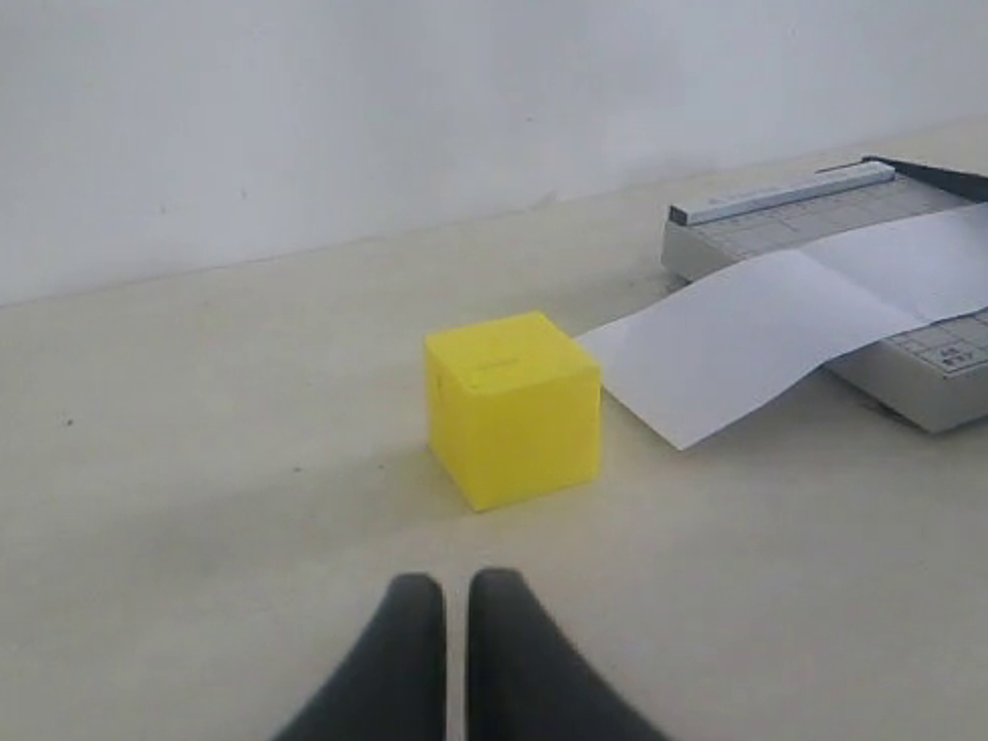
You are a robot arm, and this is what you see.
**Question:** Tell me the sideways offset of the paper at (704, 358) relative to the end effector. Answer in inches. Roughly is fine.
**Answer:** Right by 5in.

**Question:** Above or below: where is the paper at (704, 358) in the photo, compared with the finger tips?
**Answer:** Above.

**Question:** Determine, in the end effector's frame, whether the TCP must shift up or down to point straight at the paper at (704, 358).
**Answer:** Down.

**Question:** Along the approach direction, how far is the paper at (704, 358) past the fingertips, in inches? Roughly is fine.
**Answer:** Roughly 14in.

